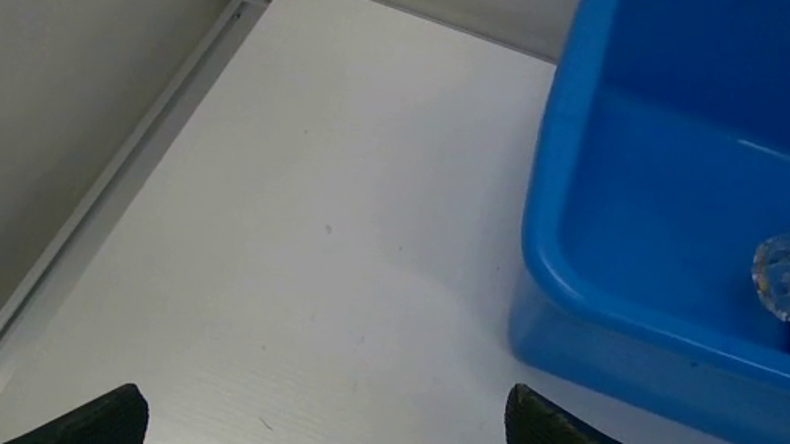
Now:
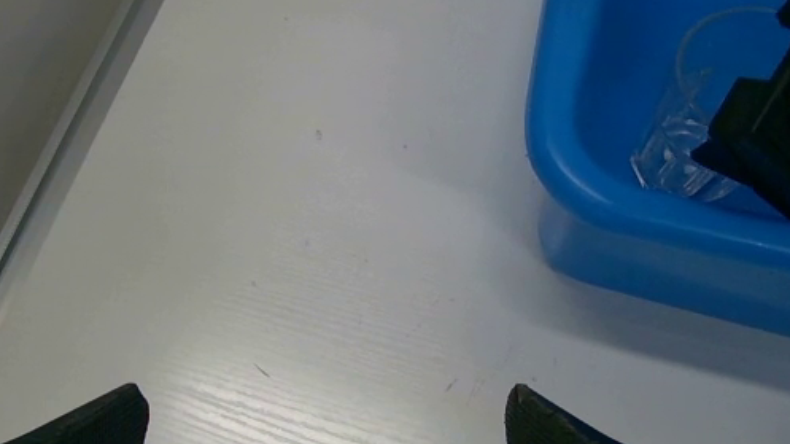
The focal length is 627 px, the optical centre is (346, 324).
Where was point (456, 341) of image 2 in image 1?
[436, 413]
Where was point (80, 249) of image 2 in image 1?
[102, 301]
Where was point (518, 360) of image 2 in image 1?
[488, 434]
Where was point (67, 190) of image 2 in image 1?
[95, 248]
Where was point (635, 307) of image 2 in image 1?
[584, 398]
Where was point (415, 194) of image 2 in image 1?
[405, 287]
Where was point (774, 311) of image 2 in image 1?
[696, 405]
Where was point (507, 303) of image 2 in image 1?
[480, 385]
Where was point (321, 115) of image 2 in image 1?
[329, 213]
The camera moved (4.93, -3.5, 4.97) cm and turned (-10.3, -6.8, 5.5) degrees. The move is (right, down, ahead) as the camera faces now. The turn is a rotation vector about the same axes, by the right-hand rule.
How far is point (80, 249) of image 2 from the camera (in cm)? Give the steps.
Same point in image 1: (102, 301)
Lens distortion: small
Corrected for the turn = (102, 301) rotated by (10.3, 6.8, -5.5) degrees = (174, 209)
Disparity in x = 174 − 80 = 94 px
Pixels from centre = 174 − 346 = -172 px
Depth = (focal length × move right − pixels from centre × move ahead) / disparity = (627 × 4.93 − (-172) × 4.97) / 94 = (3091.11 − (-854.84)) / 94 = 3945.95 / 94 = 42.0 cm
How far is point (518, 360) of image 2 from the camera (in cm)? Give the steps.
Same point in image 1: (488, 434)
Lens distortion: small
Corrected for the turn = (488, 434) rotated by (10.3, 6.8, -5.5) degrees = (571, 304)
Disparity in y = 304 − 360 = -56 px
Pixels from centre = 304 − 324 = -20 px
Depth = (focal length × move down − pixels from centre × move ahead) / disparity = (627 × (-3.5) − (-20) × 4.97) / (-56) = (-2194.5 − (-99.4)) / (-56) = -2095.1 / (-56) = 37.4 cm
